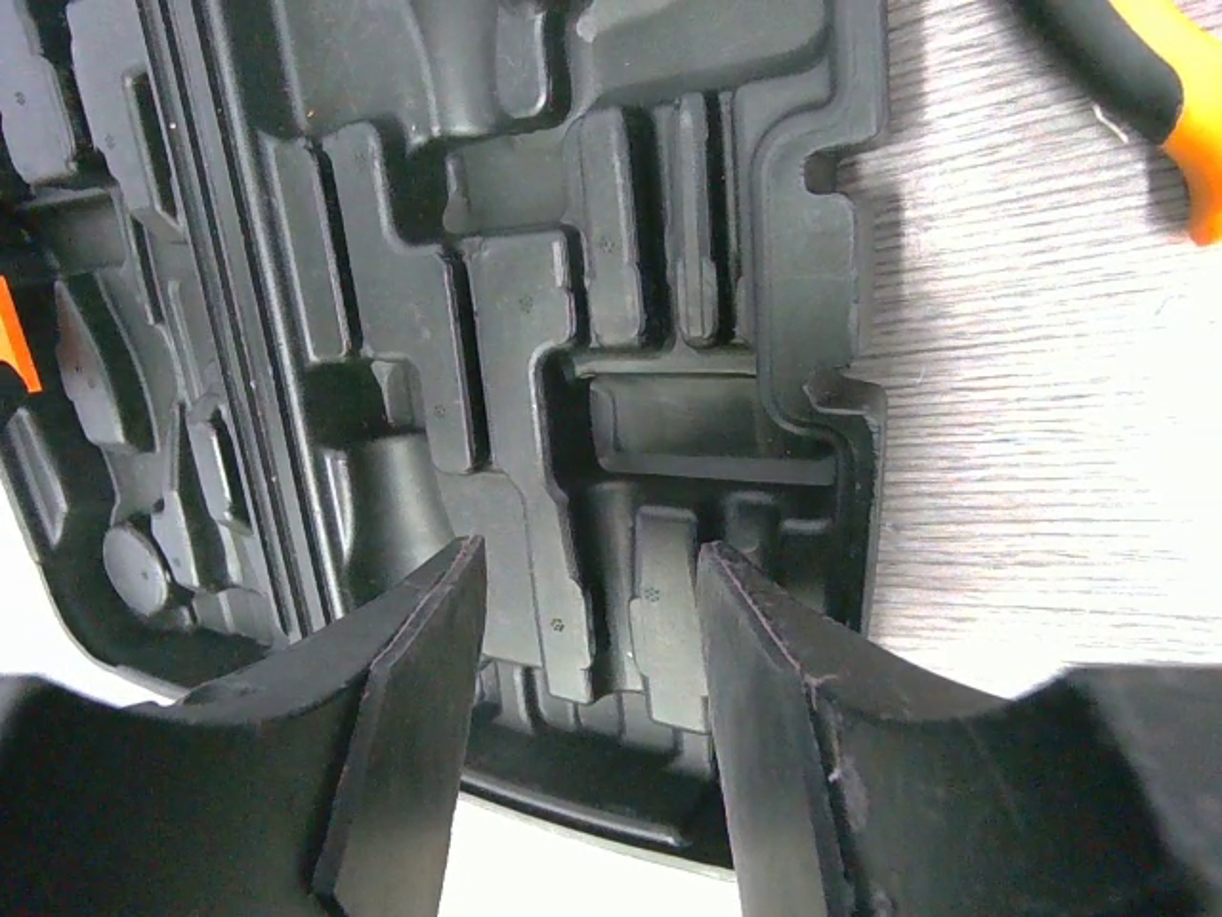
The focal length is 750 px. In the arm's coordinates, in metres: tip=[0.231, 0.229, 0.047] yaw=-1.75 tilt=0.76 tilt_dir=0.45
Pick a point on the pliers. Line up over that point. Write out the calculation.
Pliers: pixel (1148, 62)
Going straight down, the gripper lands at: (626, 531)
Offset right in the image ≈ 0.080 m
Offset up in the image ≈ 0.085 m
Image right, in the arm's axes = (cos(yaw), sin(yaw)) = (cos(-1.75), sin(-1.75)) = (-0.178, -0.984)
Image up, in the arm's axes = (-sin(yaw), cos(yaw)) = (0.984, -0.178)
Move = offset right × image right + offset up × image up = 0.080 × (-0.178, -0.984) + 0.085 × (0.984, -0.178) = (0.069, -0.094) m
Target = tip + move = (0.231, 0.229) + (0.069, -0.094) = (0.300, 0.135) m
Length of the move = √(0.069² + (-0.094)²) = 0.117 m
Lined up already (within 0.02 m)? 0.117 ≥ 0.02, so no
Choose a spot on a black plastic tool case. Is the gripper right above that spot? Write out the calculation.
Black plastic tool case: pixel (379, 277)
Going straight down, the gripper lands at: (626, 531)
Offset right in the image ≈ -0.060 m
Offset up in the image ≈ 0.052 m
Image right, in the arm's axes = (cos(yaw), sin(yaw)) = (cos(-1.75), sin(-1.75)) = (-0.178, -0.984)
Image up, in the arm's axes = (-sin(yaw), cos(yaw)) = (0.984, -0.178)
Move = offset right × image right + offset up × image up = -0.060 × (-0.178, -0.984) + 0.052 × (0.984, -0.178) = (0.062, 0.050) m
Target = tip + move = (0.231, 0.229) + (0.062, 0.050) = (0.293, 0.279) m
Length of the move = √(0.062² + 0.050²) = 0.080 m
Lined up (within 0.02 m)? 0.080 ≥ 0.02, so no
